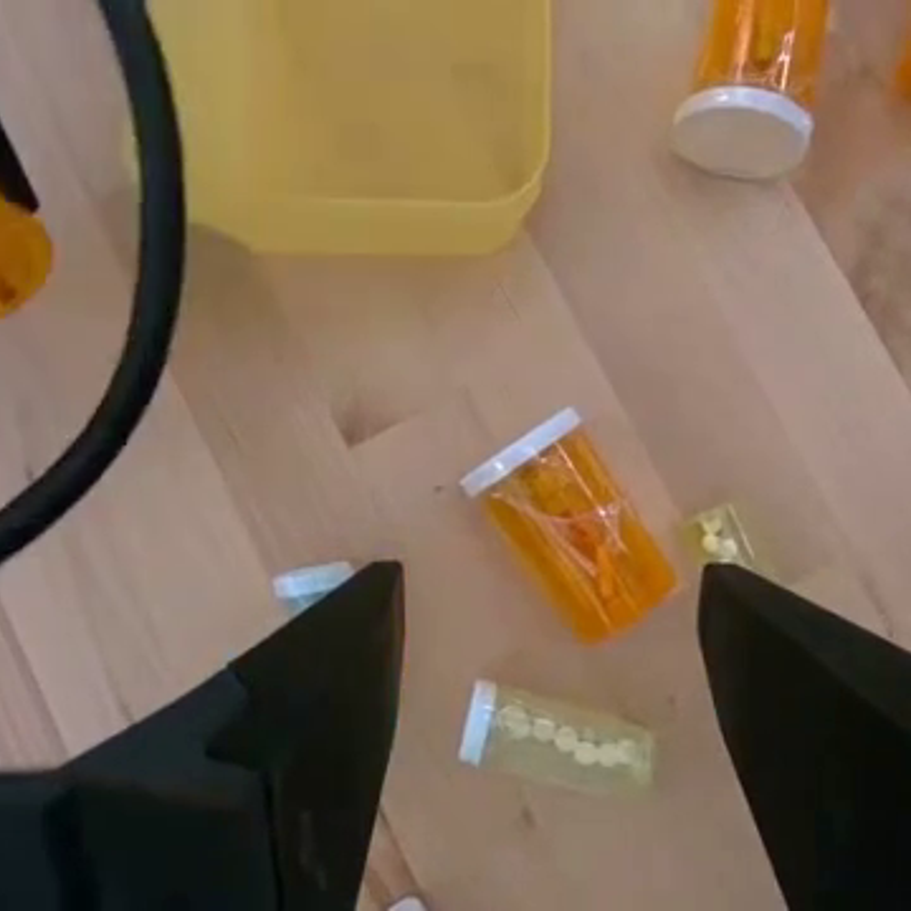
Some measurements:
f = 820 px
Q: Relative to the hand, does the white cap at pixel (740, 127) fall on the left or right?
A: Right
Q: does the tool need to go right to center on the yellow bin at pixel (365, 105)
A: Nope
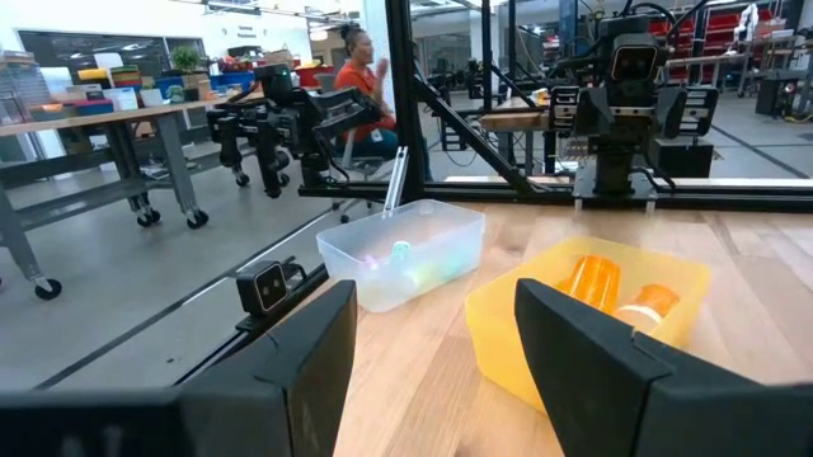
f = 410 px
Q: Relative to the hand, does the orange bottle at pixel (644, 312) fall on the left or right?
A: Right
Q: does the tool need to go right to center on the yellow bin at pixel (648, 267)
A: Yep
